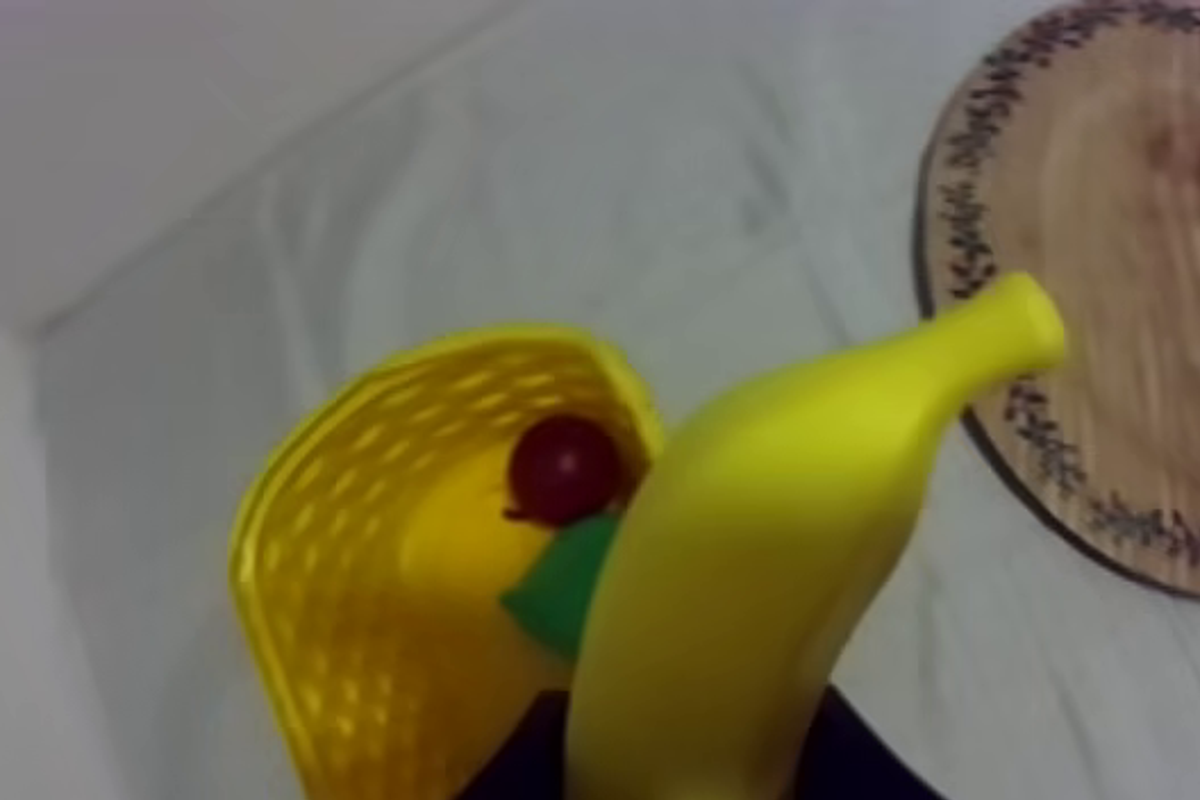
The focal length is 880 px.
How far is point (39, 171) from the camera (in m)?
0.40
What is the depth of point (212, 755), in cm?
44.4
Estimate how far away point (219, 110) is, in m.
0.44
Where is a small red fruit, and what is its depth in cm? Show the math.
Position in the image: (567, 464)
Opposite edges: (507, 468), (630, 475)
Size in the image = √((630 − 507)² + (475 − 468)²) = 123 px
Actual size ≈ 5.6 cm
Depth = focal length × actual size ÷ size in the image = 880 × 5.6 ÷ 123 = 40.1 cm
